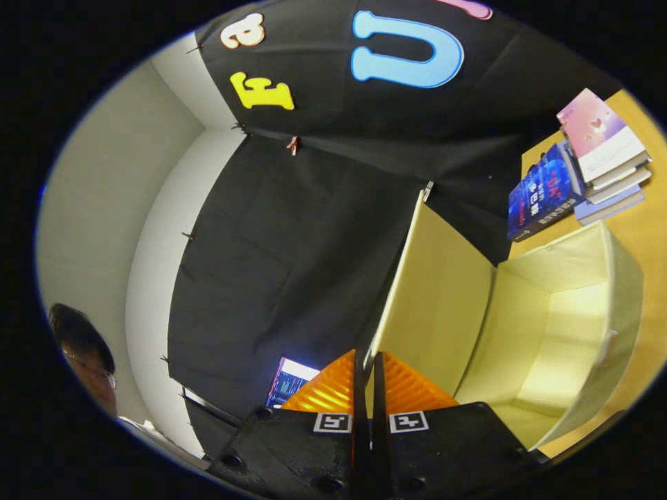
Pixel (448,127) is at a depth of 63.0 centimeters.
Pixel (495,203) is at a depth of 81.5 centimeters.
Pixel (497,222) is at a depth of 83.8 centimeters.
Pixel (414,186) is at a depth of 97.4 centimeters.
